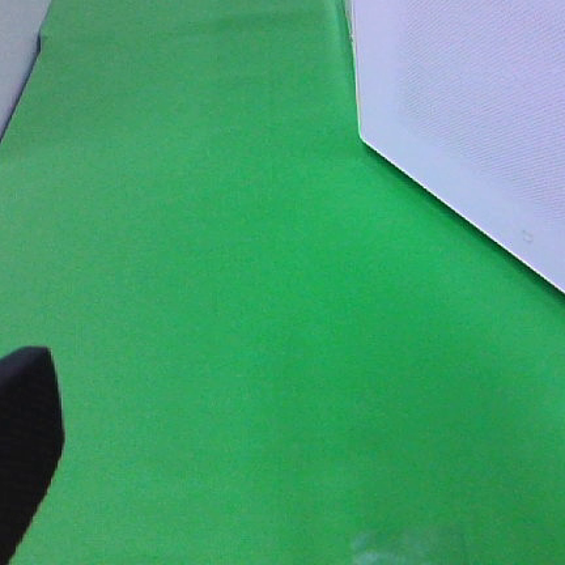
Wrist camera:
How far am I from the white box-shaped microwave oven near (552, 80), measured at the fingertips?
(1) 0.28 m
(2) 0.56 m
1

